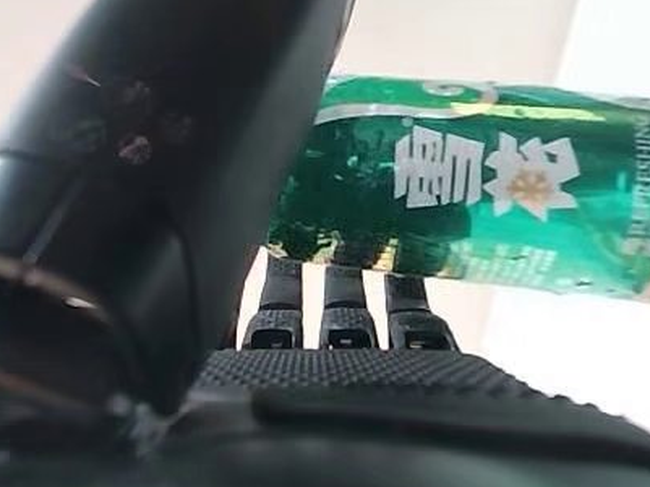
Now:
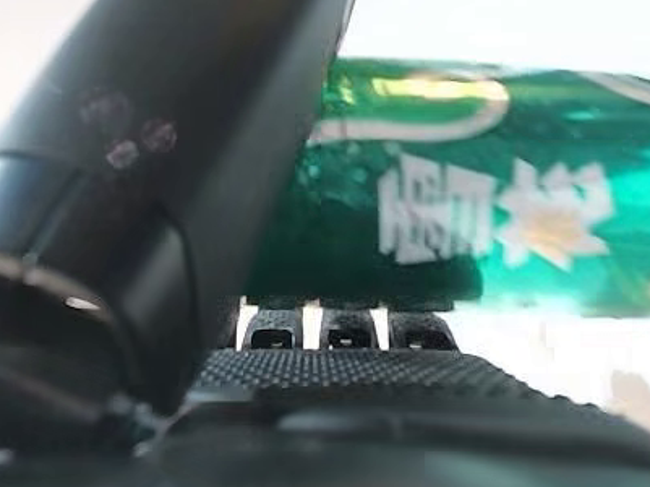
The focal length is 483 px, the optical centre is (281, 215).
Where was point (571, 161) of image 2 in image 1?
[545, 136]
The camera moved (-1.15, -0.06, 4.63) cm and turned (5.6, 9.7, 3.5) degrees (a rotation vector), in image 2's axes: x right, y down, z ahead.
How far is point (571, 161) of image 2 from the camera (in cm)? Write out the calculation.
Same point in image 1: (545, 136)
Lens distortion: small
Without the rotation = (545, 136) rotated by (-5.6, -9.7, -3.5) degrees = (441, 176)
Disparity in x = 441 - 571 = -130 px
Pixels from centre = 441 - 281 = 160 px
Depth = (focal length · move right - pixels from centre · move ahead) / disparity = (483 · (-1.15) - 160 · 4.63) / (-130) = (-555.45 - 740.8) / (-130) = -1296.25 / (-130) = 10.0 cm
